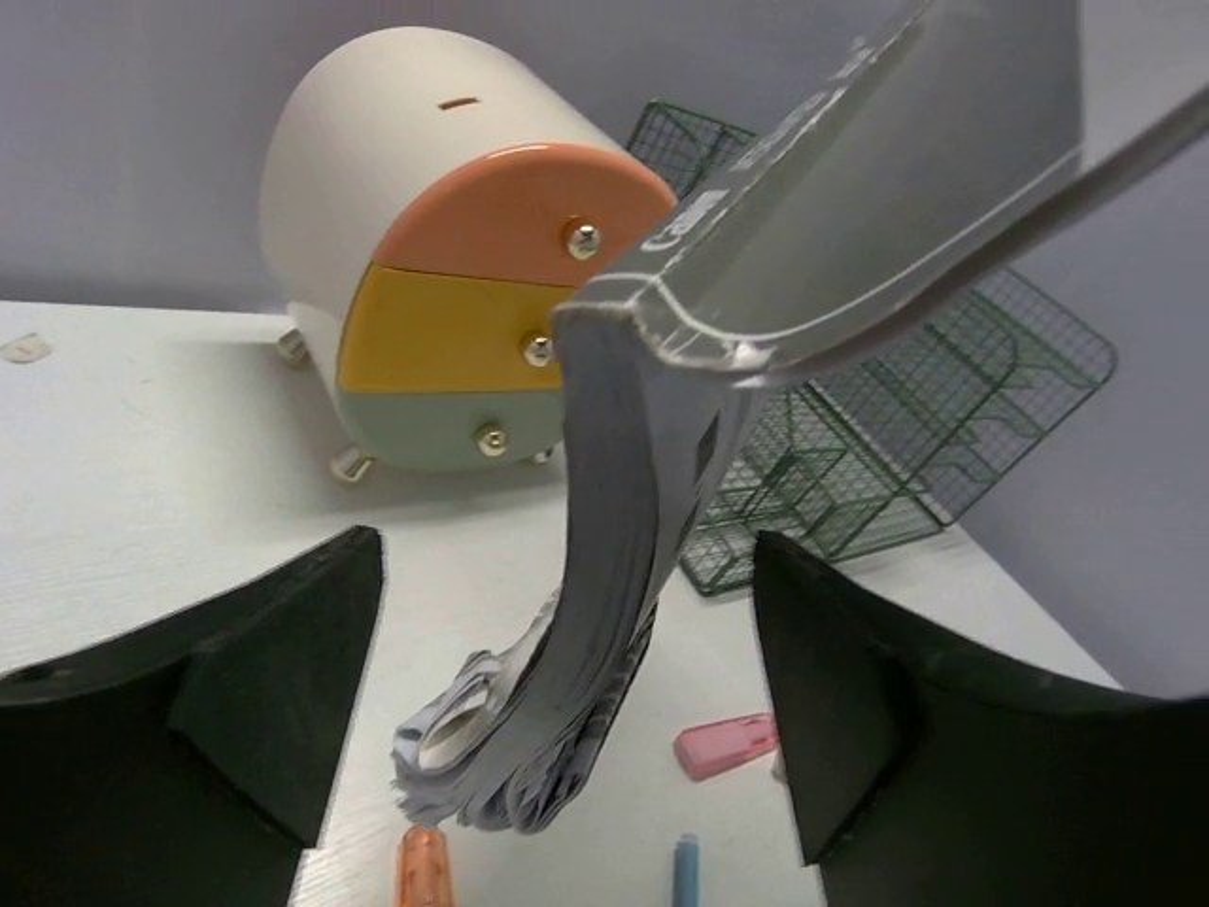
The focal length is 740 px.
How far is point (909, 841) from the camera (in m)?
0.07
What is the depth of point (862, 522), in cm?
65.1
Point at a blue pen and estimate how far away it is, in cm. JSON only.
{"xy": [686, 877], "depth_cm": 38.7}
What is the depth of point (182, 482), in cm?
44.2
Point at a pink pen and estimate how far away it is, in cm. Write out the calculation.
Pixel: (715, 747)
Endpoints: (719, 722), (734, 766)
Size in the image = √((734 - 719)² + (766 - 722)²) = 46 px
True size ≈ 2.8 cm
Depth = focal length × true size / size in the image = 740 × 2.8 / 46 = 45.0 cm
